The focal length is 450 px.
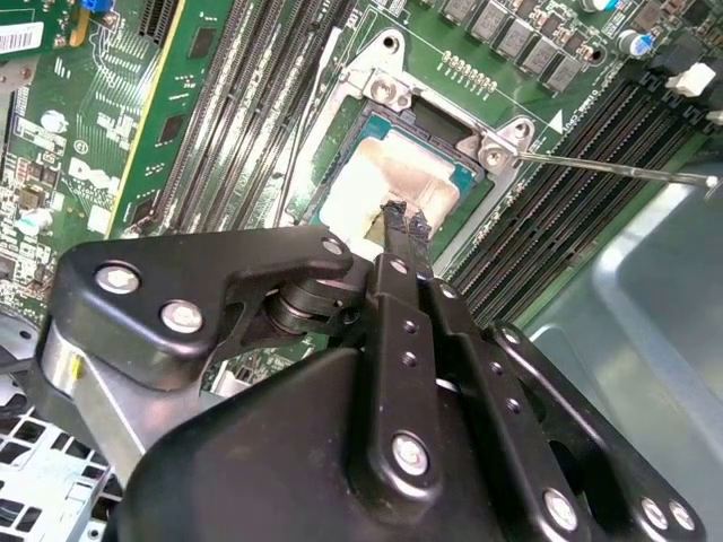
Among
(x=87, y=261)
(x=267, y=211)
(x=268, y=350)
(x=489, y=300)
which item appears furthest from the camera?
(x=268, y=350)

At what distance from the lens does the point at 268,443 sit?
2.39 inches

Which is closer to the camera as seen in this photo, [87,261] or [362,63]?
[87,261]

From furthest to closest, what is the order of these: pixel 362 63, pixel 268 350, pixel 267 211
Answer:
1. pixel 268 350
2. pixel 267 211
3. pixel 362 63

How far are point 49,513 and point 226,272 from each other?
215 mm

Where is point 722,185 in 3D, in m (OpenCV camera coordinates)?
(0.129, -0.030, 0.158)

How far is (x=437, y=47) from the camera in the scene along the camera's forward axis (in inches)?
5.81

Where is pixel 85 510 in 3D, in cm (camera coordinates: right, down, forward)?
(-13.7, 12.1, 22.2)

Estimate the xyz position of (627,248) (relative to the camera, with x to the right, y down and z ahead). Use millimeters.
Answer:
(109, -8, 182)

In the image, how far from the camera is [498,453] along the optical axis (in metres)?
0.074

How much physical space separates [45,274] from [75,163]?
60 millimetres

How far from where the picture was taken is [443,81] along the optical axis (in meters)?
0.153

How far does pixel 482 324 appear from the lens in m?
0.207

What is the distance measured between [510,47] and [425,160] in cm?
4.4

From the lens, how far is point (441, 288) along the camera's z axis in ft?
0.421

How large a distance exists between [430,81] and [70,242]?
0.161 meters

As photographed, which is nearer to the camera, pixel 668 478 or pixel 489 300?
pixel 668 478

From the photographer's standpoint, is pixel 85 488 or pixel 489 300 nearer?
pixel 489 300

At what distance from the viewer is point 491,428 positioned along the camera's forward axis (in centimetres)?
7.8

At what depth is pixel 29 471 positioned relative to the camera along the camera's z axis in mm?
223

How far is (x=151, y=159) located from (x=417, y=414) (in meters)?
0.124

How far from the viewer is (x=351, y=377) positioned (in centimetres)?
8.1
